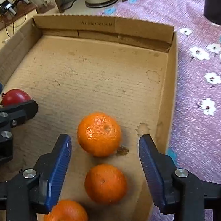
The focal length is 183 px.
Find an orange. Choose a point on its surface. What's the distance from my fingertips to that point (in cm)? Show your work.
Where the fingertips would meet: at (105, 142), depth ≈ 12.9 cm
Orange: at (99, 134), depth ≈ 13.7 cm
Forward = object depth − fingertip depth = 13.7 − 12.9 = 0.8 cm
Right of the fingertips ≈ -0.4 cm
Down from the fingertips ≈ -0.5 cm
Distance = √(forward² + right² + down²) = √(0.8² + (-0.4)² + (-0.5)²) = 1.0 cm
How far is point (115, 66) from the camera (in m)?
0.211
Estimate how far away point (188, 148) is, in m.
0.149
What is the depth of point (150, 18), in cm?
26.1
